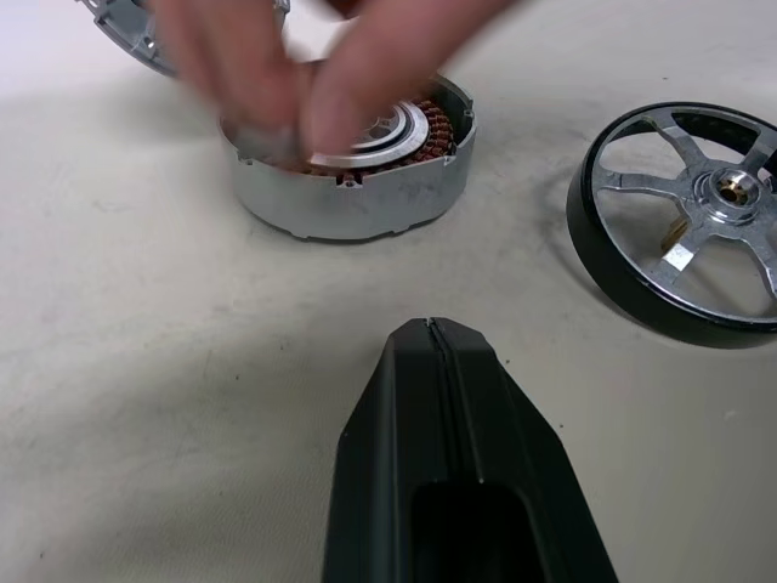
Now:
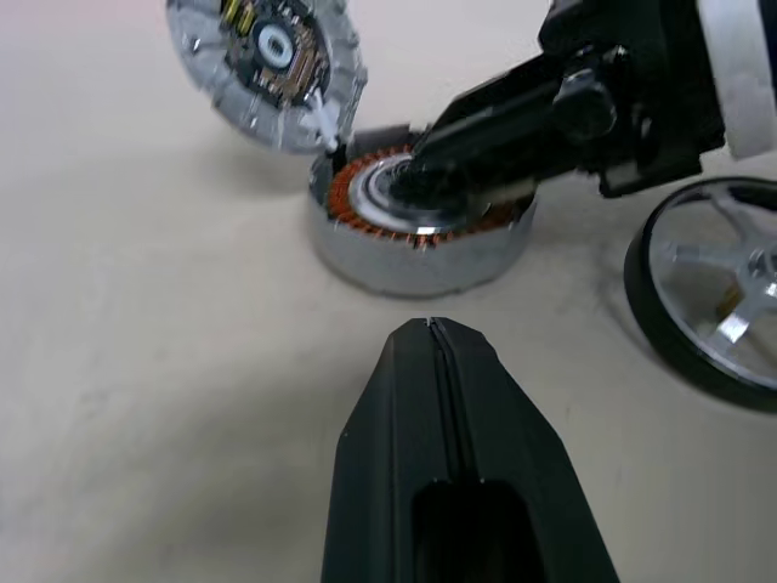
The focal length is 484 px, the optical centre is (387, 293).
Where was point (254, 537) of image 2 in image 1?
[162, 517]
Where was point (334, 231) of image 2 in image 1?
[252, 173]
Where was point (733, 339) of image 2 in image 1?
[679, 270]
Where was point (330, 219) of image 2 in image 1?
[243, 159]
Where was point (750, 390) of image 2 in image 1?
[696, 322]
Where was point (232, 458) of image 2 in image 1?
[137, 430]
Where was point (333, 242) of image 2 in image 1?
[251, 186]
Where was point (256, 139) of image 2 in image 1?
[158, 68]
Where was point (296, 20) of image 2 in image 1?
out of view
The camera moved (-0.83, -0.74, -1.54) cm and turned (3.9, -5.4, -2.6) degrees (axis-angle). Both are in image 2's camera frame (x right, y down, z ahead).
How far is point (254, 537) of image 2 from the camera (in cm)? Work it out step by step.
In image 1: (162, 517)
Lens distortion: small
Without the rotation = (162, 517) rotated by (-3.9, 5.4, 2.6) degrees = (198, 539)
Parallax in x = 198 − 254 = -56 px
Pixels from centre = 198 − 387 = -189 px
Depth = (focal length × move right − pixels from centre × move ahead) ÷ parallax = (484 × (-0.83) − (-189) × (-1.54)) ÷ (-56) = (-401.72 − 291.06) ÷ (-56) = -692.78 ÷ (-56) = 12.4 cm
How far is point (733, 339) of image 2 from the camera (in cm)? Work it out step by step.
In image 1: (679, 270)
Lens distortion: small
Without the rotation = (679, 270) rotated by (-3.9, 5.4, 2.6) degrees = (745, 318)
Parallax in y = 318 − 339 = -21 px
Pixels from centre = 318 − 293 = 25 px
Depth = (focal length × move down − pixels from centre × move ahead) ÷ parallax = (484 × (-0.74) − 25 × (-1.54)) ÷ (-21) = (-358.16 − (-38.5)) ÷ (-21) = -319.66 ÷ (-21) = 15.2 cm
